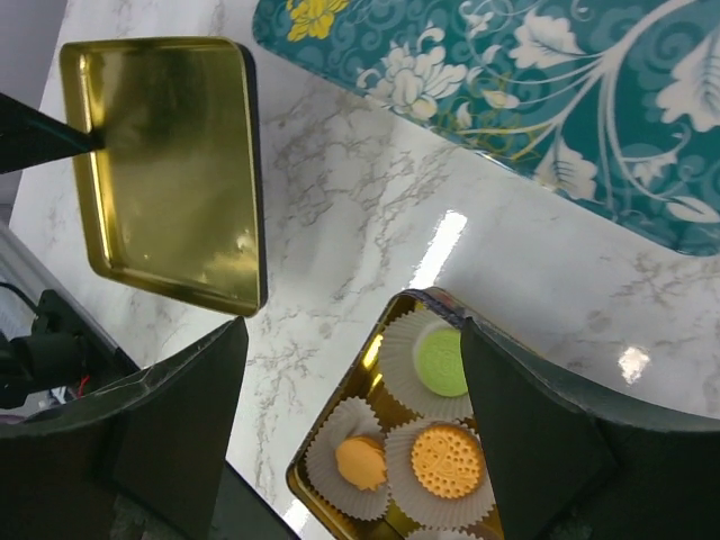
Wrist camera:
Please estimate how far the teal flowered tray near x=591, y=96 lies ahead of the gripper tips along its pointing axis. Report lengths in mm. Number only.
165
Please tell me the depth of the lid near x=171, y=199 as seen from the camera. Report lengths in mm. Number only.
318
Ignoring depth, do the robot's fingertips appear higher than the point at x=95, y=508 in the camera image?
yes
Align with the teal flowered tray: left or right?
right
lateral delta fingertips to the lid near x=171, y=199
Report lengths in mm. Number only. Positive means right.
-132
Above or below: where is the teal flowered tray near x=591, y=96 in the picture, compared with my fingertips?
above
